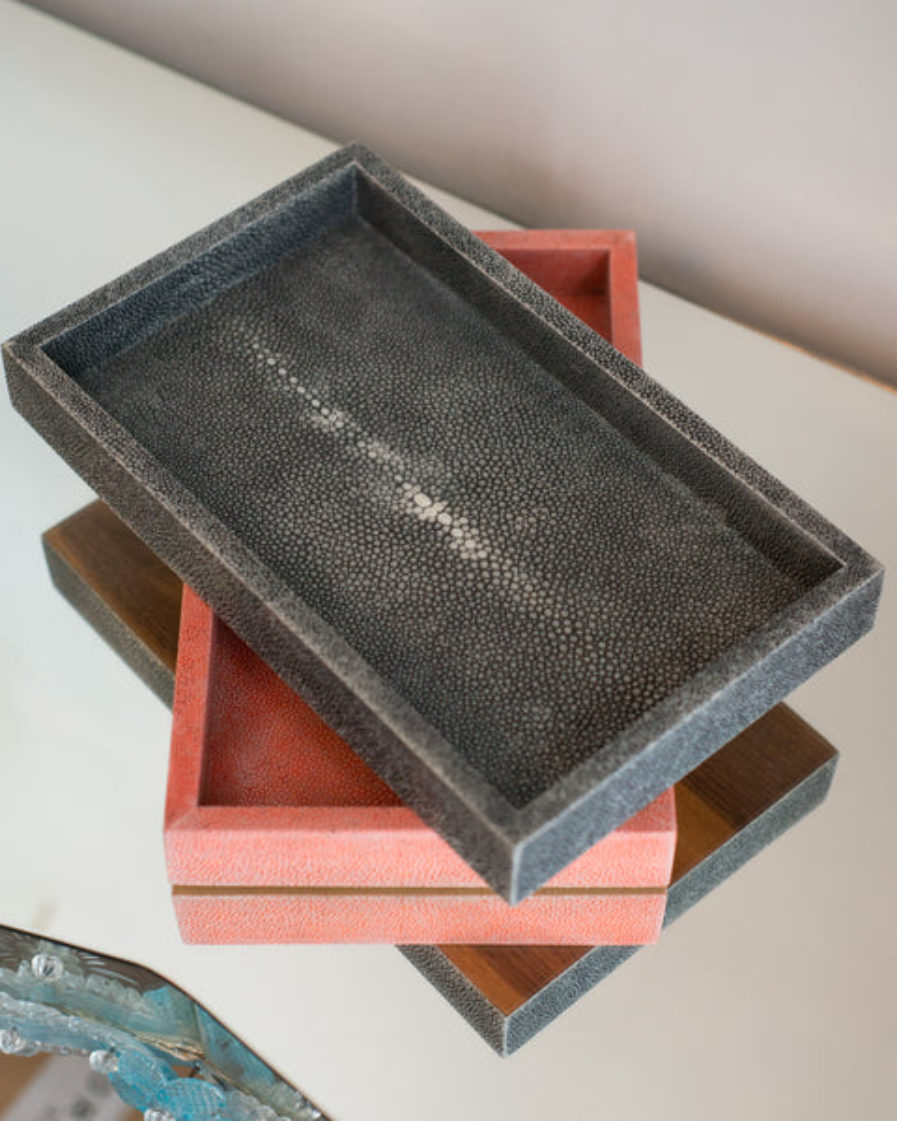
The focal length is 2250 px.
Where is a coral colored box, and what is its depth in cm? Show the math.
Position in the image: (335, 813)
Edge pixels: (301, 936), (621, 230)
Size in the image = sqrt((621 - 301)^2 + (936 - 230)^2) = 775 px
Actual size: about 19.1 cm
Distance from the camera = focal length * actual size / size in the image = 2250 * 19.1 / 775 = 55.5 cm
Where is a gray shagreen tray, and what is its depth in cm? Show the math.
Position in the image: (481, 974)
Edge pixels: (55, 581), (761, 918)
Size in the image = sqrt((761 - 55)^2 + (918 - 581)^2) = 782 px
Actual size: about 20.9 cm
Distance from the camera = focal length * actual size / size in the image = 2250 * 20.9 / 782 = 60.1 cm
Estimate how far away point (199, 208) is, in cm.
74.7
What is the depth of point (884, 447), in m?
0.667
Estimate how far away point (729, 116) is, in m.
0.650
